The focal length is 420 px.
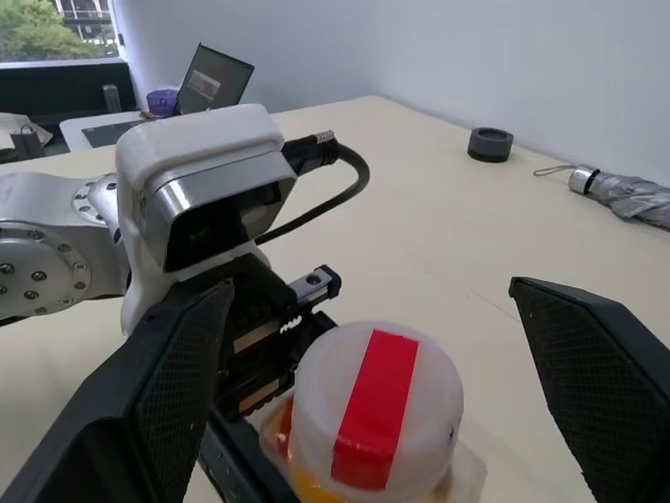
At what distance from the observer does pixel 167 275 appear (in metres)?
0.141

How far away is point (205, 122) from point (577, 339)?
11.0 cm

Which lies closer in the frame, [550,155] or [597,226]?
[597,226]

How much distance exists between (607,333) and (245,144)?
101mm

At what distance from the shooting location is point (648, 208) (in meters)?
0.489

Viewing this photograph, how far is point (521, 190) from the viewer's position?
57.0 cm

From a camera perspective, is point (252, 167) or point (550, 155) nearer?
point (252, 167)

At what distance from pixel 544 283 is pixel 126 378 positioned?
85 millimetres

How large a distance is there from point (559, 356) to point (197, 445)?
0.072 metres

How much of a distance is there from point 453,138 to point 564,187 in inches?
8.66

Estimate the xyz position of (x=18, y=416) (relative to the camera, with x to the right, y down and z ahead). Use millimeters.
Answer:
(-207, 108, 266)

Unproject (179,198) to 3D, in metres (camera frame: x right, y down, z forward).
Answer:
(-0.042, -0.014, 0.111)

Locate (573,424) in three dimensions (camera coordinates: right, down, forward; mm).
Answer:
(45, 33, 78)

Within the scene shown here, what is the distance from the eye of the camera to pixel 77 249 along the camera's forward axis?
7.69 inches

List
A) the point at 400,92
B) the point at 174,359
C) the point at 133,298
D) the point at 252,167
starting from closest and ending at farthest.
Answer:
the point at 174,359
the point at 252,167
the point at 133,298
the point at 400,92

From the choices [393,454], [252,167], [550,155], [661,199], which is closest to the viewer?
[393,454]

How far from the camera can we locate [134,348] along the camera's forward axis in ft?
0.219

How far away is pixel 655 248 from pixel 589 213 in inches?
3.36

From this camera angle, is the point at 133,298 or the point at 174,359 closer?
the point at 174,359

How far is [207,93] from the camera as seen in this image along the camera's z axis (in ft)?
3.770

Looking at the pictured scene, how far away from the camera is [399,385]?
110 millimetres

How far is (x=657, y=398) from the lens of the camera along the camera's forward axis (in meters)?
0.059

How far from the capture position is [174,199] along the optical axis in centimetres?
11.0
